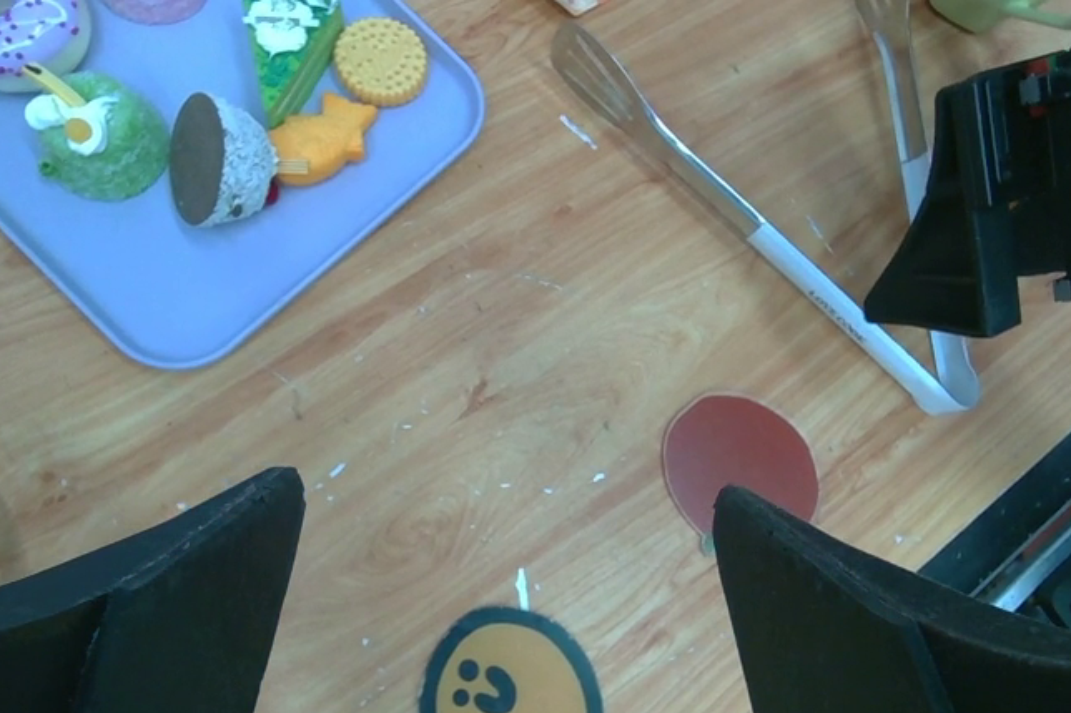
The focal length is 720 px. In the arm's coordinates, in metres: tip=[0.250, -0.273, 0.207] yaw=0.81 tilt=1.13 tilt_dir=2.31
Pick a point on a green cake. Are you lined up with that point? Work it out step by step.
Green cake: pixel (288, 65)
Spot straight below the gripper: (448, 547)
Error right in the picture ≈ -0.087 m
Error up in the picture ≈ 0.218 m
Picture right, in the arm's axes = (cos(yaw), sin(yaw)) = (cos(0.81), sin(0.81)) = (0.689, 0.724)
Picture up, in the arm's axes = (-sin(yaw), cos(yaw)) = (-0.724, 0.689)
Move = error right × picture right + error up × picture up = -0.087 × (0.689, 0.724) + 0.218 × (-0.724, 0.689) = (-0.218, 0.087) m
Target = tip + move = (0.250, -0.273) + (-0.218, 0.087) = (0.032, -0.186) m
Length of the move = √((-0.218)² + 0.087²) = 0.235 m
Lined up (within 0.02 m)? 0.235 ≥ 0.02, so no
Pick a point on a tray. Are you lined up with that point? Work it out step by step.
Tray: pixel (177, 286)
Spot straight below the gripper: (448, 547)
Error right in the picture ≈ -0.134 m
Error up in the picture ≈ 0.116 m
Picture right, in the arm's axes = (cos(yaw), sin(yaw)) = (cos(0.81), sin(0.81)) = (0.689, 0.724)
Picture up, in the arm's axes = (-sin(yaw), cos(yaw)) = (-0.724, 0.689)
Move = error right × picture right + error up × picture up = -0.134 × (0.689, 0.724) + 0.116 × (-0.724, 0.689) = (-0.176, -0.017) m
Target = tip + move = (0.250, -0.273) + (-0.176, -0.017) = (0.074, -0.290) m
Length of the move = √((-0.176)² + (-0.017)²) = 0.177 m
Lined up (within 0.02 m)? 0.177 ≥ 0.02, so no
